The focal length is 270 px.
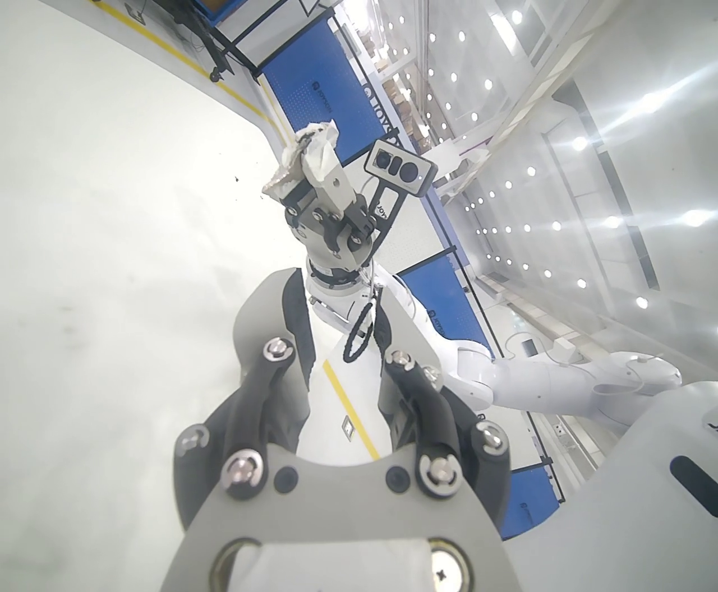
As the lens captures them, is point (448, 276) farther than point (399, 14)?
No

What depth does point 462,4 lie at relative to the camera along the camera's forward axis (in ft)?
12.584

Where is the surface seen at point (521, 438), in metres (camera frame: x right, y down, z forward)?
(2.079, 1.719, 3.121)

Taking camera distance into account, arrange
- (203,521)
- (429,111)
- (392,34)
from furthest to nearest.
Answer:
1. (429,111)
2. (392,34)
3. (203,521)

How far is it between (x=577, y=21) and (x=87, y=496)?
16.779 feet

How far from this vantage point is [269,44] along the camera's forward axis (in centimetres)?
281.2

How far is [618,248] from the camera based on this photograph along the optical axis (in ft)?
12.989

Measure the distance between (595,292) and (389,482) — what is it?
6.551 metres

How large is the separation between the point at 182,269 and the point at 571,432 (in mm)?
6140

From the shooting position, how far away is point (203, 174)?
16.66 inches

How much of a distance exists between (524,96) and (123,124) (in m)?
5.352

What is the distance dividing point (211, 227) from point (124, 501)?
0.329 metres

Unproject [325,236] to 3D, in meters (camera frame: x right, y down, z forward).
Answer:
(-0.019, -0.046, 0.210)

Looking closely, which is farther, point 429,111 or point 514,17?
point 429,111

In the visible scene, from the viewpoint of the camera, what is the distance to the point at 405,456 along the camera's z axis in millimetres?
66

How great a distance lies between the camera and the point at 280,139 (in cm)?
306.7

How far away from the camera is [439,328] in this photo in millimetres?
3167

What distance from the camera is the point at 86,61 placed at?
11.28 inches

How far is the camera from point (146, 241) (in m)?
0.282

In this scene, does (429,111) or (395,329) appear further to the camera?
(429,111)

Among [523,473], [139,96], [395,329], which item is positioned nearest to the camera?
[395,329]

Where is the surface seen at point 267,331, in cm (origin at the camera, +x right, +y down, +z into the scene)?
(-2.9, 1.3, 9.5)

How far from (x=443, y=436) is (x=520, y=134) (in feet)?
20.254
